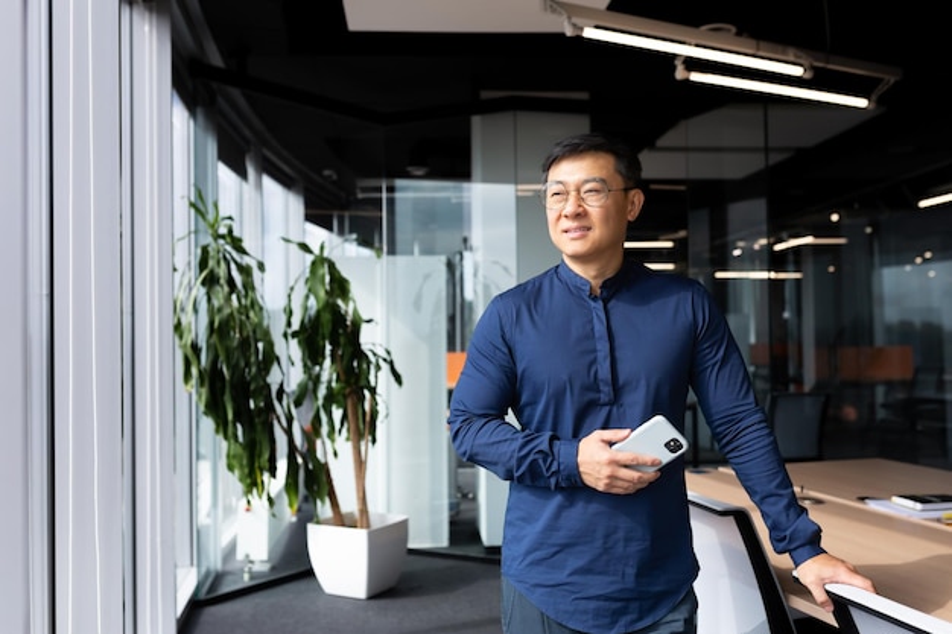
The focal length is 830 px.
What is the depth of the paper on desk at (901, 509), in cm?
277.2
